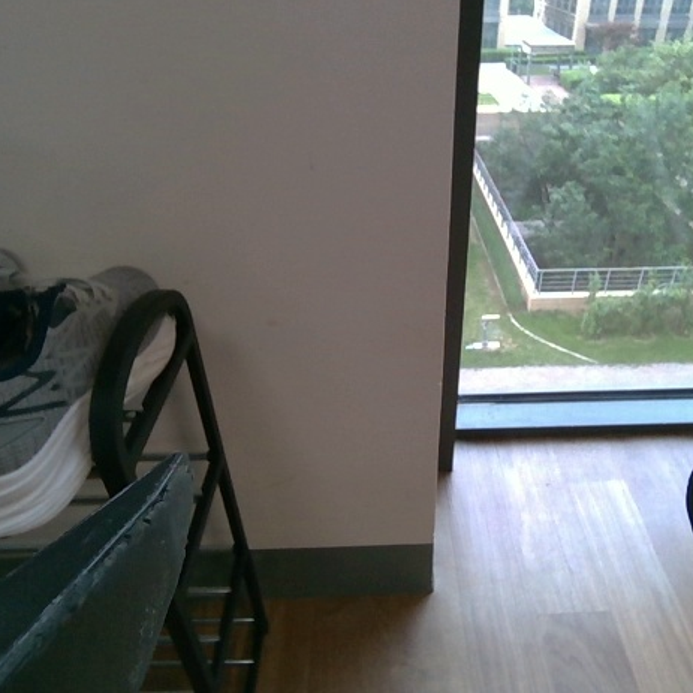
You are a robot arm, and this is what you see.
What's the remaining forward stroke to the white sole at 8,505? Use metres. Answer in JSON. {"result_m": 0.172}
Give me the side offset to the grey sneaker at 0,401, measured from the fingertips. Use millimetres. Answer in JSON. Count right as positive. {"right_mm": -227}
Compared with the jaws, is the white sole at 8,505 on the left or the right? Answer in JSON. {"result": "left"}
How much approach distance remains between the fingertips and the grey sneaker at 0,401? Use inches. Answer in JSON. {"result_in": 7.6}
